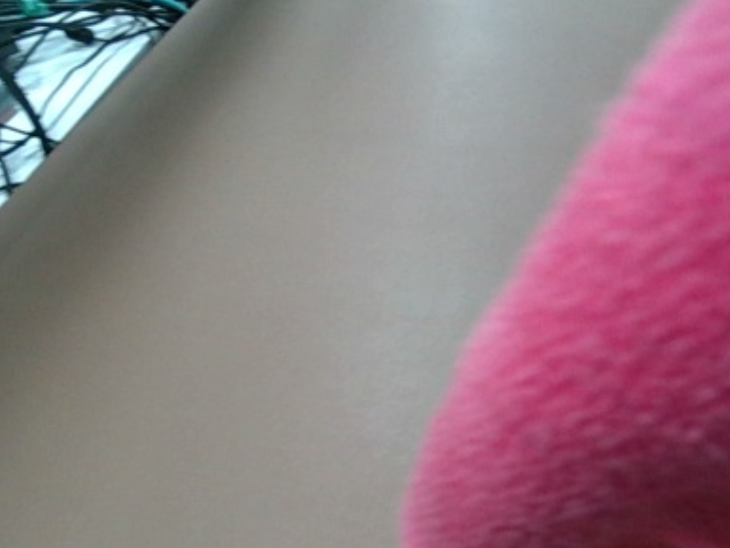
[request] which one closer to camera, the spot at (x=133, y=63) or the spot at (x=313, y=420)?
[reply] The spot at (x=313, y=420).
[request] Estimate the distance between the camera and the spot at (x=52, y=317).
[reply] 515 mm.
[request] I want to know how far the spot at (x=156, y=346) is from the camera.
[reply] 484 mm.
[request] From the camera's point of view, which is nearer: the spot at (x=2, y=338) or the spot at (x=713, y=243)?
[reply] The spot at (x=713, y=243).
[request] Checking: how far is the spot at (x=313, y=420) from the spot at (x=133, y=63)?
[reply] 533 mm.
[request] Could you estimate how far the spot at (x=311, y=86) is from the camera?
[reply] 737 mm.
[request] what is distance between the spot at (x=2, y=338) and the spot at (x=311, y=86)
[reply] 374 mm.
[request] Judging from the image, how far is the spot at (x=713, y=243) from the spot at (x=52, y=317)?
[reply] 509 mm.
